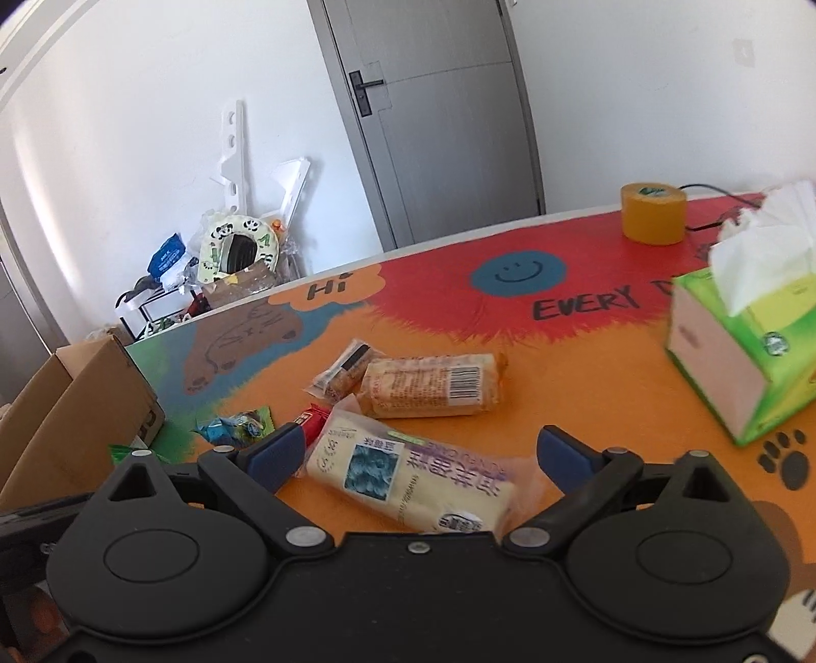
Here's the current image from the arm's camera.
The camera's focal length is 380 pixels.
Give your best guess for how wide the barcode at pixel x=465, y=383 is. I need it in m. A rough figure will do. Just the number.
0.02
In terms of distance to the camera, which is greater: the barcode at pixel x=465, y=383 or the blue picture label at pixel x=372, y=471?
barcode
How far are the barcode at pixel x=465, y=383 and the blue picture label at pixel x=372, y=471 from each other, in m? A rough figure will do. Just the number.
0.08
